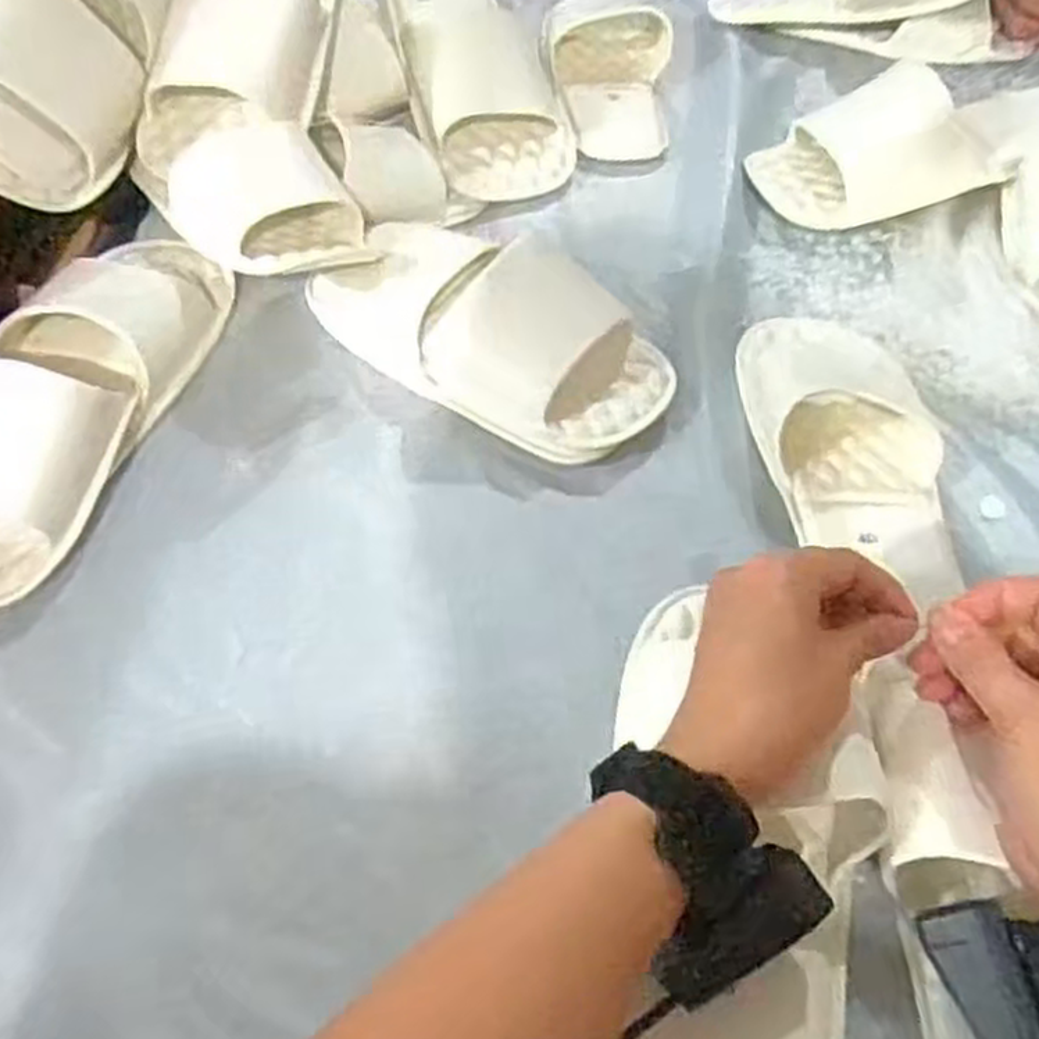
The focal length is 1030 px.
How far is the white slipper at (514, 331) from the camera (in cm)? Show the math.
Edges: (370, 237), (665, 413)
Real size across the line of sight ≈ 20.2 cm
Apparent size = √((665 − 370)² + (413 − 237)²) = 344 px
Depth = focal length × real size / apparent size = 1030 × 20.2 / 344 = 60.5 cm
